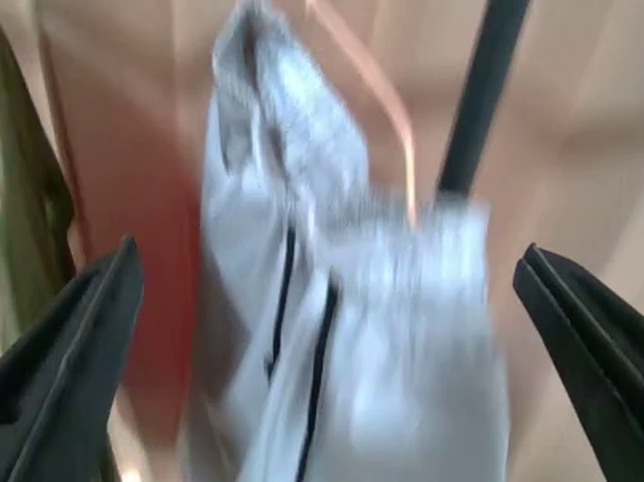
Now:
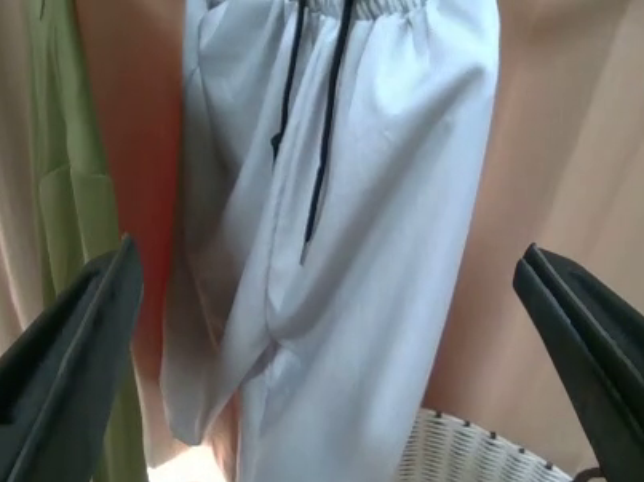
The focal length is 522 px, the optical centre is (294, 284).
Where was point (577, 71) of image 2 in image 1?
[613, 188]
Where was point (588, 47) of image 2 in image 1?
[628, 166]
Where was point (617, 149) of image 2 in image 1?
out of view
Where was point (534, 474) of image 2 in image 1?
out of view
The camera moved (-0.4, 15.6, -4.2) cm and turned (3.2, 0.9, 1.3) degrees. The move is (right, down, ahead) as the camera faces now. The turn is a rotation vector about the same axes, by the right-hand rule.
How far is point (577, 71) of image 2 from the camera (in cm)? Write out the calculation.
Same point in image 1: (613, 188)
Lens distortion: small
With the camera's turn undone = (613, 188) rotated by (-3.2, -0.9, -1.3) degrees = (597, 212)
Parallax in y = 212 - 71 = 141 px
Pixels from centre = 212 - 284 = -72 px
Depth = (focal length * move down - pixels from centre * move ahead) / parallax = (522 * 15.6 - (-72) * (-4.2)) / 141 = (8143.2 - 302.4) / 141 = 7840.8 / 141 = 55.6 cm
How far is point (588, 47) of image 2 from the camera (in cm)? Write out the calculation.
Same point in image 1: (628, 166)
Lens distortion: small
With the camera's turn undone = (628, 166) rotated by (-3.2, -0.9, -1.3) degrees = (611, 190)
Parallax in y = 190 - 47 = 143 px
Pixels from centre = 190 - 284 = -94 px
Depth = (focal length * move down - pixels from centre * move ahead) / parallax = (522 * 15.6 - (-94) * (-4.2)) / 143 = (8143.2 - 394.8) / 143 = 7748.4 / 143 = 54.2 cm
